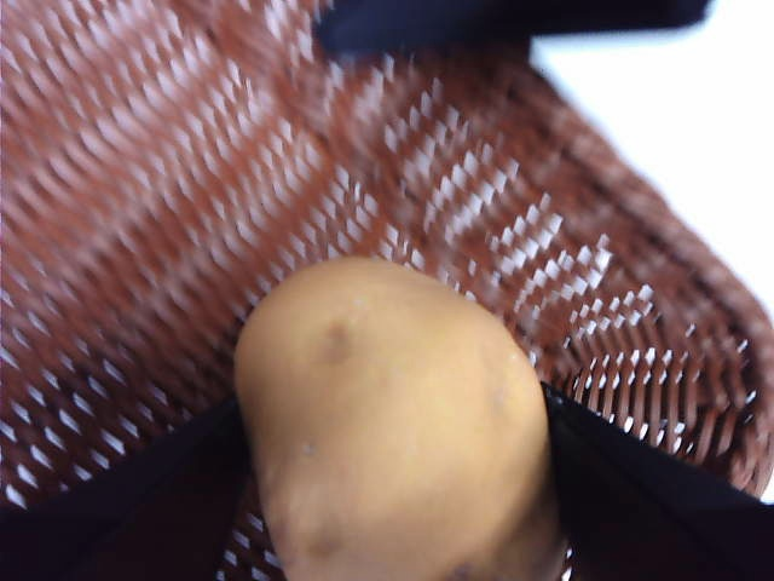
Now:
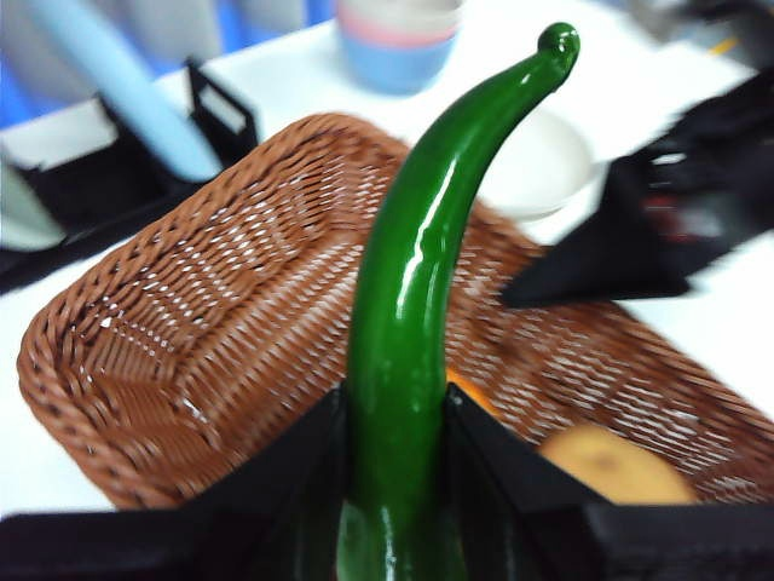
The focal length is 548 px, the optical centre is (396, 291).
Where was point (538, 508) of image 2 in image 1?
on the gripper
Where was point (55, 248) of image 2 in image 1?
out of view
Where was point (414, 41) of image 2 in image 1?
out of view
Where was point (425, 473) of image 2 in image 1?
moved
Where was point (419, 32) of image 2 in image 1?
out of view
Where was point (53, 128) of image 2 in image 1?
out of view
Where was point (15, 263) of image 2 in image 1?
out of view
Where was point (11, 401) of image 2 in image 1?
out of view
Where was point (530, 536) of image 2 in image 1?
on the gripper
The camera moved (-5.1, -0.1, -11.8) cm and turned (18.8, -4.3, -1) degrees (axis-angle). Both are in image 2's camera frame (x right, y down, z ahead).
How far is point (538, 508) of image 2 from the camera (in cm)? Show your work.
Match in image 1: it moves with the camera, so can't triangulate
Depth ~ 7.7 cm
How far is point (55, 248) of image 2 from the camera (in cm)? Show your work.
Match in image 1: out of view, so can't triangulate
Depth ~ 44.7 cm
